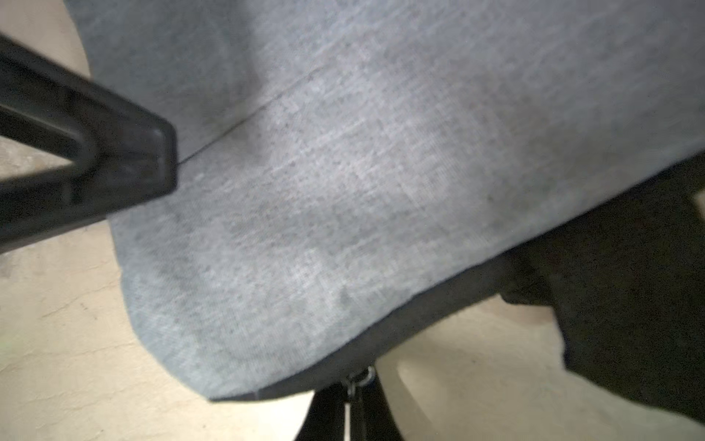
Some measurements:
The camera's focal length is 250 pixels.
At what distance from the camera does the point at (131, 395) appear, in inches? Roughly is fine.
It's 5 in away.

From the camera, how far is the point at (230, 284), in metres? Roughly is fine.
I'd estimate 0.08 m.

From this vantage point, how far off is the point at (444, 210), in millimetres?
It's roughly 73 mm from the lens.

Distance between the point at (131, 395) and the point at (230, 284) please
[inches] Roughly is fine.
My estimate is 4 in.

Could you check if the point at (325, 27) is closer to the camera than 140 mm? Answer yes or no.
Yes.

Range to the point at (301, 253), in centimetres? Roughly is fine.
The depth is 8 cm.

